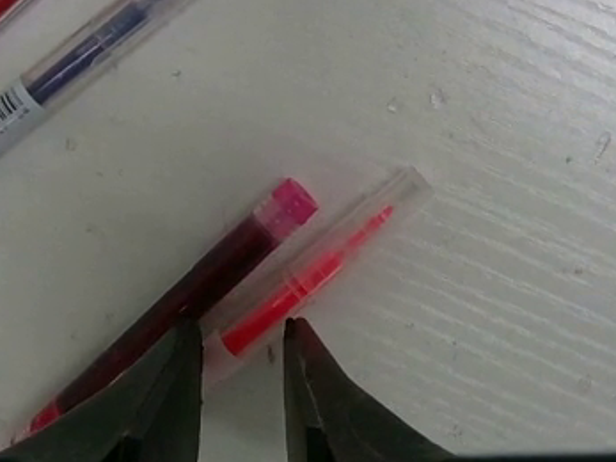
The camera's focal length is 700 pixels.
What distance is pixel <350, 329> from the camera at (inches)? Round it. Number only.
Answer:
6
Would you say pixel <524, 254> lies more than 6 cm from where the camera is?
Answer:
yes
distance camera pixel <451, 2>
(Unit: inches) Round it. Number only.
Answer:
6
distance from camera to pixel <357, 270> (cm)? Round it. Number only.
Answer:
15
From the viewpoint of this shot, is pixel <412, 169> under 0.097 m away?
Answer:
no
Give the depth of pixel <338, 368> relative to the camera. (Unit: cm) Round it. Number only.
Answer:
11
